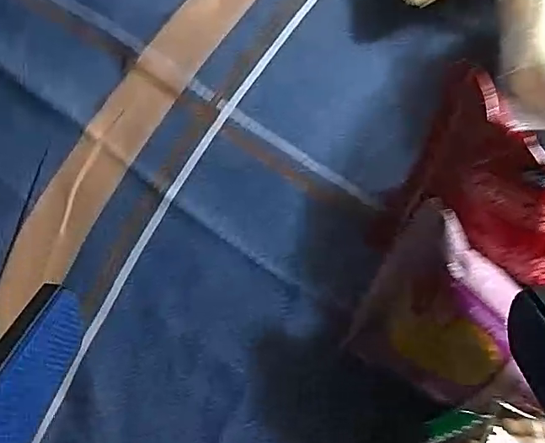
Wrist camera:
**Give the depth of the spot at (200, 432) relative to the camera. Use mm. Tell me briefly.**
The z-distance from the camera to the spot at (200, 432) is 175 millimeters.

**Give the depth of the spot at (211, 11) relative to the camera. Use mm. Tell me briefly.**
The z-distance from the camera to the spot at (211, 11) is 205 millimeters.

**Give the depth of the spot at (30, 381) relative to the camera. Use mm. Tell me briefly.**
The z-distance from the camera to the spot at (30, 381) is 88 millimeters.

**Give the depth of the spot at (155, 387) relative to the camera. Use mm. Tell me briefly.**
The z-distance from the camera to the spot at (155, 387) is 177 millimeters.

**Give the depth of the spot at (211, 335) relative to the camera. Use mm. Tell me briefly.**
The z-distance from the camera to the spot at (211, 335) is 182 millimeters.

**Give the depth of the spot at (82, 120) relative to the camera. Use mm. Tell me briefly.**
The z-distance from the camera to the spot at (82, 120) is 194 millimeters.

